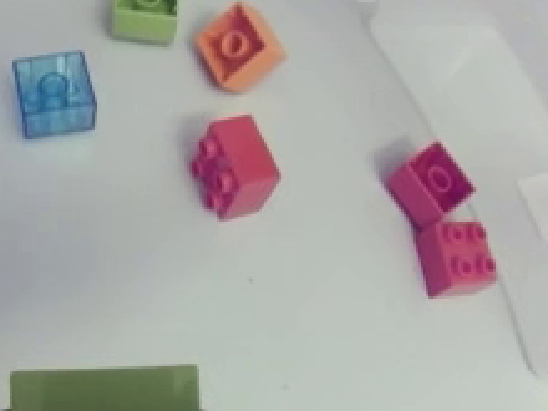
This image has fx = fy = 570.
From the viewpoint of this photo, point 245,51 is 26.4 cm away.
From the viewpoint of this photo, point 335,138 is 28.9 cm away.
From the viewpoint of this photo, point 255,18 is 26.5 cm away.
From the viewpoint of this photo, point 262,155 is 22.9 cm away.
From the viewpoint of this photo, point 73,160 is 23.4 cm away.
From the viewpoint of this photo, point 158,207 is 23.8 cm away.
